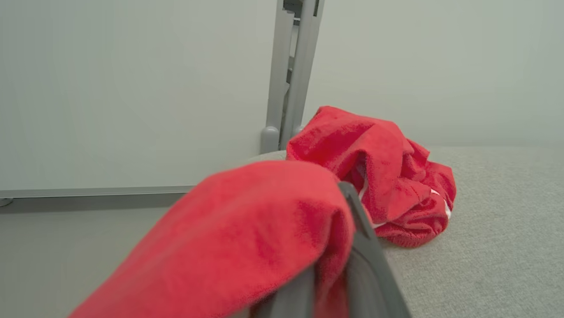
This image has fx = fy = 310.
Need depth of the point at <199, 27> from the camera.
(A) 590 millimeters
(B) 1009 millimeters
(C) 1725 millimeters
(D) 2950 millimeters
A
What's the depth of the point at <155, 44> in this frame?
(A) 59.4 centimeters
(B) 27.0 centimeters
A
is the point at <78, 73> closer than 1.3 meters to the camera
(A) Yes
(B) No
A
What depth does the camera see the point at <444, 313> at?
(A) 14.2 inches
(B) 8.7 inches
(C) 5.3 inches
B
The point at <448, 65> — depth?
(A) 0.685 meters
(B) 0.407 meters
A
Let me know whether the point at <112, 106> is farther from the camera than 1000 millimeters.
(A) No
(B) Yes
A
